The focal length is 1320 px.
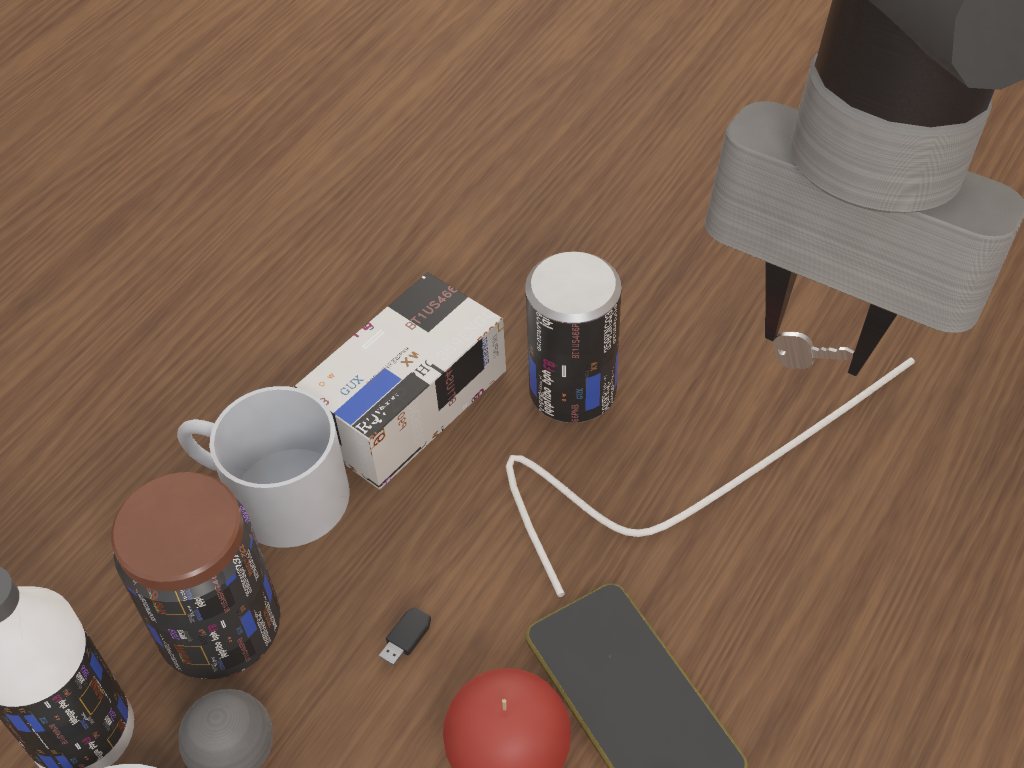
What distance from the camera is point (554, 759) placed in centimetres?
77.1

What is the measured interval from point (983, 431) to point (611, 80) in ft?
1.577

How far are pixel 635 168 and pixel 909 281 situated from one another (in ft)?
2.033

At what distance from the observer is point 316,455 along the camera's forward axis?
3.172ft

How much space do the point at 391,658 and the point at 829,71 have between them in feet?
1.657

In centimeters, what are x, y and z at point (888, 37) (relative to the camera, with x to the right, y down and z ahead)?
(13.7, -12.6, 48.0)

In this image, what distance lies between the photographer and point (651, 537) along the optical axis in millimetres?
919

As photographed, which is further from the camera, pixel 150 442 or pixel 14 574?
pixel 150 442

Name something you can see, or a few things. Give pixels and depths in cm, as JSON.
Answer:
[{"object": "mug", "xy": [276, 453], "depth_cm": 96.9}]

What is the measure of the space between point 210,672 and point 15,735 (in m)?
0.123

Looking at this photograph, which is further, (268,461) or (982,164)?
(982,164)

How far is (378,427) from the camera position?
0.908 metres

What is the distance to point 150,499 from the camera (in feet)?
2.616

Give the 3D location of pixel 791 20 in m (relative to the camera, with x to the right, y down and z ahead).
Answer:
(0.269, -0.350, 1.270)

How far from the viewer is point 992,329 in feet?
3.360

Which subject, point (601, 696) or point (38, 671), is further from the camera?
point (601, 696)

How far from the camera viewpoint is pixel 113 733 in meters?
0.814

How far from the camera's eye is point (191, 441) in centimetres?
93.2
